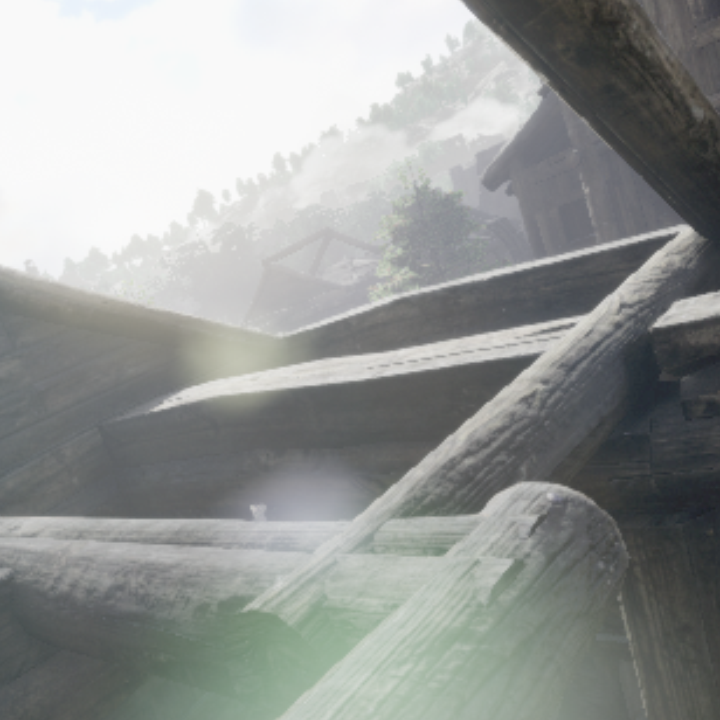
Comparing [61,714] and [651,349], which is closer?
[61,714]

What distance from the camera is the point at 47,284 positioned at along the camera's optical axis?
19.9 feet

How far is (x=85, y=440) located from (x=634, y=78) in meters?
4.63

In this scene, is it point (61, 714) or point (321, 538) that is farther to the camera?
point (61, 714)

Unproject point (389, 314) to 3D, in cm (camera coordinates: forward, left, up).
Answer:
(703, -23, 38)

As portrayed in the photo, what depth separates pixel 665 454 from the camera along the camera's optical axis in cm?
333

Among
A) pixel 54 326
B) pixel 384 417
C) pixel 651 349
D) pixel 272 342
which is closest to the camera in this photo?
pixel 651 349

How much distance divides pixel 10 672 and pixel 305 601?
179cm

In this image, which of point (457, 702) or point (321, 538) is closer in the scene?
point (457, 702)

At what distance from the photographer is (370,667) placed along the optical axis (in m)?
1.39

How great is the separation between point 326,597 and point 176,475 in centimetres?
394

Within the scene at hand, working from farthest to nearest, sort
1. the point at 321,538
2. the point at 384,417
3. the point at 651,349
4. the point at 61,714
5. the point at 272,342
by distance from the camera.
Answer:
the point at 272,342 → the point at 384,417 → the point at 651,349 → the point at 61,714 → the point at 321,538

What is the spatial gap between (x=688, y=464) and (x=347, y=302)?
3423 cm

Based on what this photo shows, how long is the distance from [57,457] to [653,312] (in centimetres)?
439

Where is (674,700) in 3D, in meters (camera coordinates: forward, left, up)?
(3.79, -1.54, -1.71)

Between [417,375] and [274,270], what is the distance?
3607 centimetres

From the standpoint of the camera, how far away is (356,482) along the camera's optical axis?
4.43 m

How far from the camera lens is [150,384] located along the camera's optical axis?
22.2 feet

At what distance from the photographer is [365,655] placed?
1441 mm

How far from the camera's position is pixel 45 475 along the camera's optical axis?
5.63 metres

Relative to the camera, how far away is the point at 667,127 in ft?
12.3

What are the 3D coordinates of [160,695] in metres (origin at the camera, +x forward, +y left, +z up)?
(6.43, 1.84, -3.09)

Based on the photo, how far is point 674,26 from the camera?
40.7 feet
